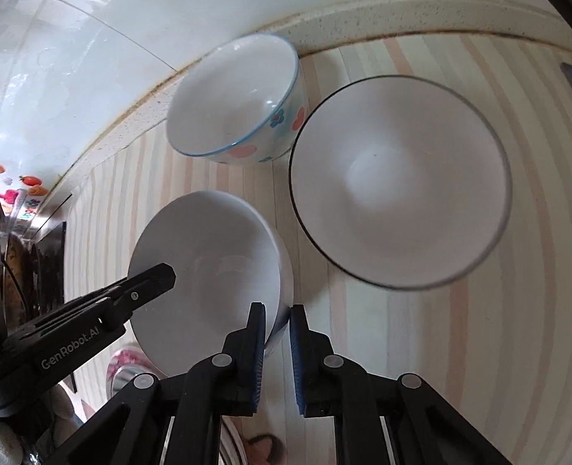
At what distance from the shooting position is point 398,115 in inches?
5.22

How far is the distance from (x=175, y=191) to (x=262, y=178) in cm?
9.6

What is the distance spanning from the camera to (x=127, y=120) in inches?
9.76

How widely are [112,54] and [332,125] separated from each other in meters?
0.218

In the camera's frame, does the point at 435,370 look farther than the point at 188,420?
Yes

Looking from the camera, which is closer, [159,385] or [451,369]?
[159,385]

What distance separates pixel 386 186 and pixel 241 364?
120mm

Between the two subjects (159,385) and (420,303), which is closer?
(159,385)

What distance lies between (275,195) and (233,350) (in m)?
0.124

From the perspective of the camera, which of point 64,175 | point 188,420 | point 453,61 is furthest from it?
point 64,175

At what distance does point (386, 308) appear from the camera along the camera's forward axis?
0.141 metres

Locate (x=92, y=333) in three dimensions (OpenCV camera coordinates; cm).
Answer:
(-9.3, 4.8, 8.9)

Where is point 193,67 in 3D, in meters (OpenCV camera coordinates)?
(-0.084, -0.156, 0.191)

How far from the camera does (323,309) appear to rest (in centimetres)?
15.4

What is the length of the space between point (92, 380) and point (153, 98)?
40.1cm

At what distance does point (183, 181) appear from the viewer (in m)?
0.224

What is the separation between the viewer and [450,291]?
0.419 ft

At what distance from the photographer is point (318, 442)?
0.127 meters

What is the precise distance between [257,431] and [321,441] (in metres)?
0.050

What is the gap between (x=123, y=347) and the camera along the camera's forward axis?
0.701 feet

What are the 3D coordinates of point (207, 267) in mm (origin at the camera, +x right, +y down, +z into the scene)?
(-51, 22, 158)

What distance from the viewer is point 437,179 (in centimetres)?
12.5

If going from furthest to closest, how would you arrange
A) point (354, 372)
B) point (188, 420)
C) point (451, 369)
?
1. point (451, 369)
2. point (354, 372)
3. point (188, 420)
